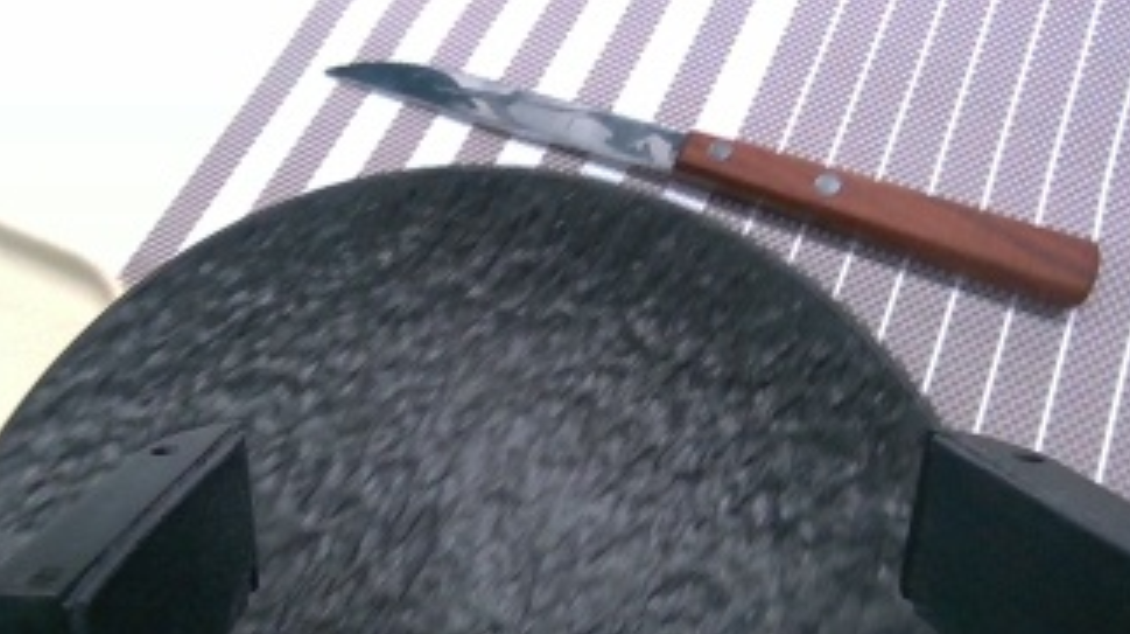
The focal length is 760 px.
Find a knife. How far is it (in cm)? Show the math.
Location: (746, 159)
Edges: (347, 63), (1097, 279)
Apparent span = √((1097 - 347)² + (279 - 63)²) = 780 px
Physical span ≈ 20.1 cm
Depth = focal length · physical span / apparent span = 760 · 20.1 / 780 = 19.6 cm
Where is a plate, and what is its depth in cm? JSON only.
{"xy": [502, 520], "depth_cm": 16.0}
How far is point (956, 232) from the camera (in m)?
0.17
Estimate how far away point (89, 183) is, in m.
0.22
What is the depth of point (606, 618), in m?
0.15
